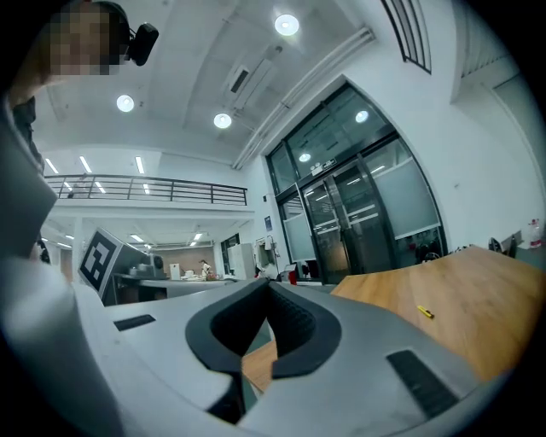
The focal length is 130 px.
Give me the depth of the surface at column 380, row 202. (in metres)
About 1.86 m
Q: distance between the surface at column 316, row 252 and the surface at column 296, row 255 in metres?
About 0.74 m
Are the camera and the surface at column 296, row 255 separated by more than 4 m? Return a boolean.
False
Distance from the surface at column 331, row 286 to the surface at column 281, row 161 in metres?
About 3.78 m
What distance separates the surface at column 311, row 275 from the camera in metres?
About 3.08 m
dist the surface at column 380, row 202 to the surface at column 311, row 275 in metres?
About 2.32 m
Please report the distance between the lens and the surface at column 316, row 252. (in metres)
About 2.87 m
